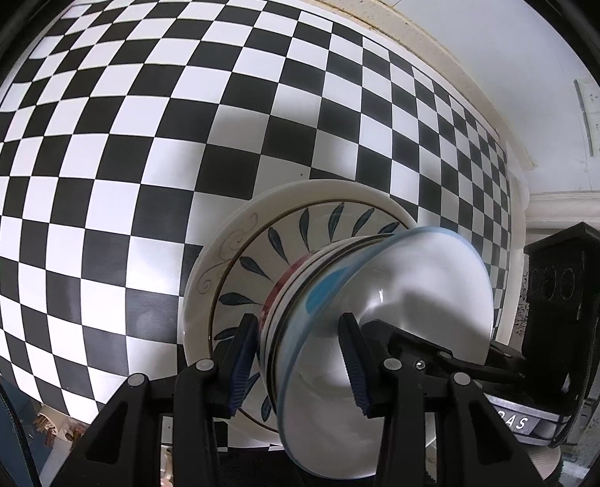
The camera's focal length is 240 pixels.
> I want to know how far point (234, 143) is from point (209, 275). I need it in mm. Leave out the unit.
104
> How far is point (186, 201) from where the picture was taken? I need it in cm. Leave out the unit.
15.4
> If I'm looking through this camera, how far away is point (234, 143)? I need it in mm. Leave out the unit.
166
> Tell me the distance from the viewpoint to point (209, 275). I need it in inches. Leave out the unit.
4.8
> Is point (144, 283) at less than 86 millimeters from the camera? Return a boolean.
false
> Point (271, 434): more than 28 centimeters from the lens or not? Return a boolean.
false
